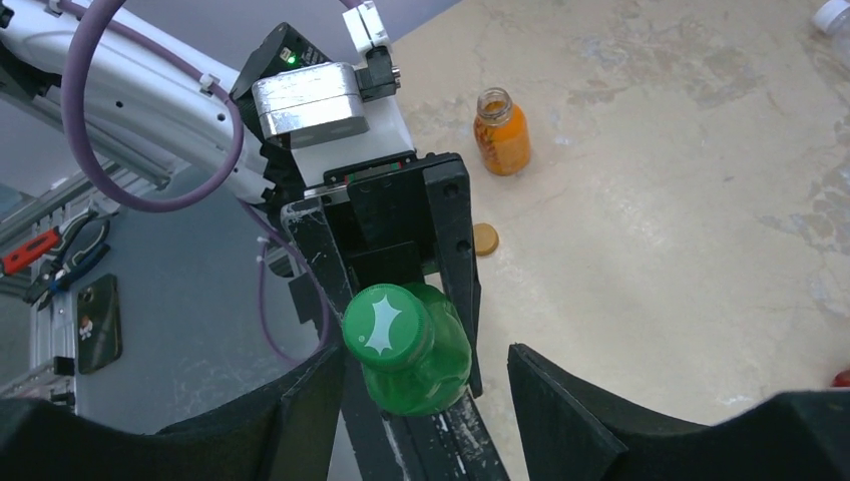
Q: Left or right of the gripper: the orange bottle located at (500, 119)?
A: Right
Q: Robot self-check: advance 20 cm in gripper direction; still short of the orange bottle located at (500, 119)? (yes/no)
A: Yes
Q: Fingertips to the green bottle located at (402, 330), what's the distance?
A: 0.01 m
